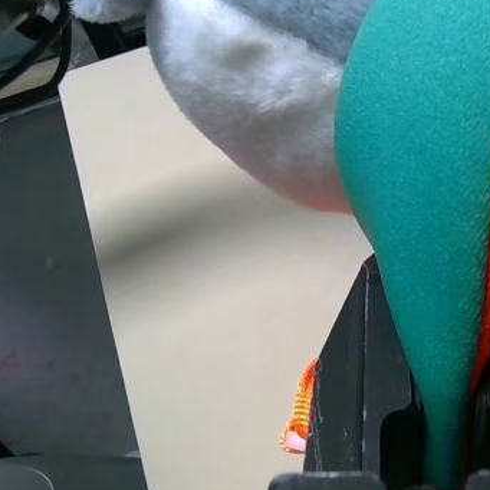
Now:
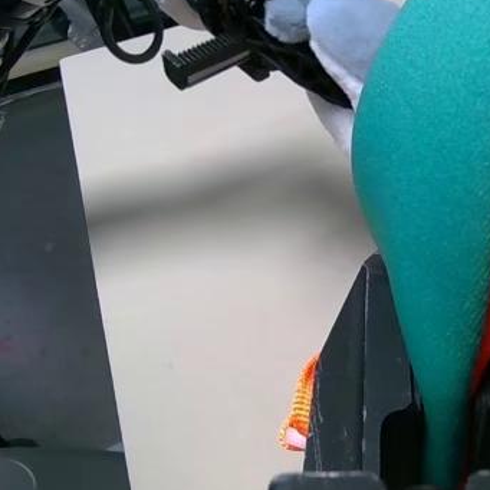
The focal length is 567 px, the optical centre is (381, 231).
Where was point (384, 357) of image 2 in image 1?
on the gripper
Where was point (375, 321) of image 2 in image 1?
on the gripper
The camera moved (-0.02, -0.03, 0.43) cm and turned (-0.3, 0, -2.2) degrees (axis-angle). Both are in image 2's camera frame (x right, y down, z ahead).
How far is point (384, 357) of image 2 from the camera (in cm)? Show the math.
Match in image 1: it moves with the camera, so can't triangulate
Estimated depth ≈ 8.8 cm
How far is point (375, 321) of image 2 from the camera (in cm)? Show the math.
Match in image 1: it moves with the camera, so can't triangulate
Estimated depth ≈ 9.5 cm
